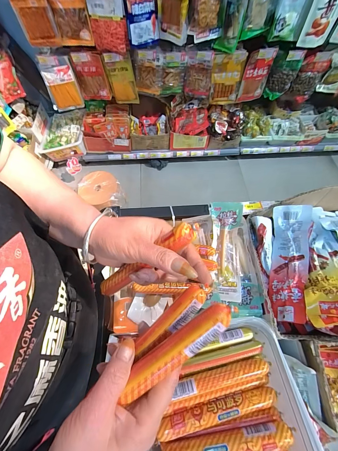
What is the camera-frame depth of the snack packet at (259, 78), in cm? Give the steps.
Edge pixels: (265, 48), (245, 101)
True size across the line of sight ~ 33.8 cm
Apparent size = sqrt((265 - 245)**2 + (101 - 48)**2) = 57 px
Focal length ~ 220 px
Depth = focal length * true size / apparent size = 220 * 33.8 / 57 = 130.5 cm
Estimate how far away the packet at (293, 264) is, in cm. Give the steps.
Edge pixels: (292, 205), (286, 322)
True size across the line of sight ~ 24.4 cm
Apparent size = sqrt((292 - 286)**2 + (322 - 205)**2) = 117 px
Depth = focal length * true size / apparent size = 220 * 24.4 / 117 = 45.9 cm
